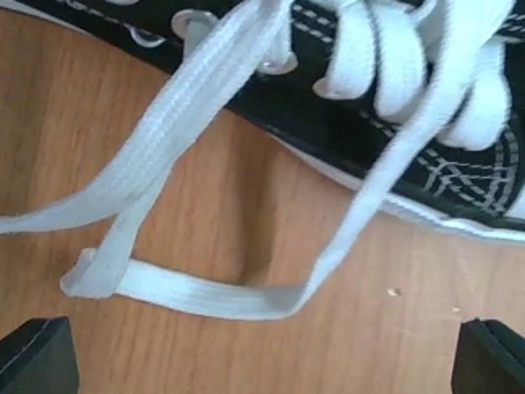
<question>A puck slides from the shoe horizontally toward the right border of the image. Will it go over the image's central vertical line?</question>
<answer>no</answer>
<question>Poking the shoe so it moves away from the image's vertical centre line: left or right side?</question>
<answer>left</answer>
